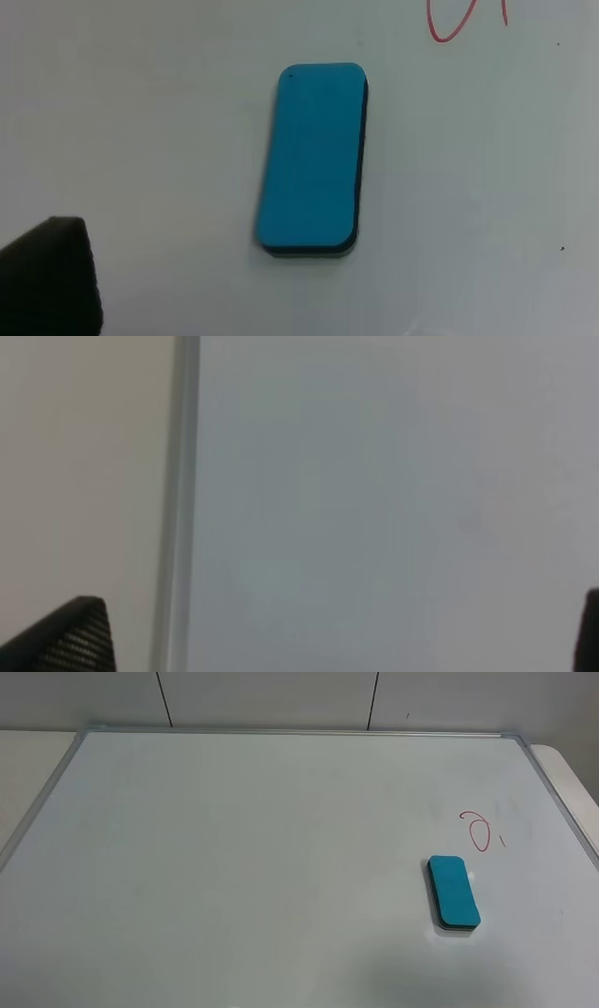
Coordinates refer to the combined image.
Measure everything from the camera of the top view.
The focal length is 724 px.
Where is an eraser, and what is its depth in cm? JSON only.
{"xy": [312, 156], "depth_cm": 39.4}
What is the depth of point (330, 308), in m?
0.349
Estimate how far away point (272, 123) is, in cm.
41.8
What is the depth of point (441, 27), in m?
0.444
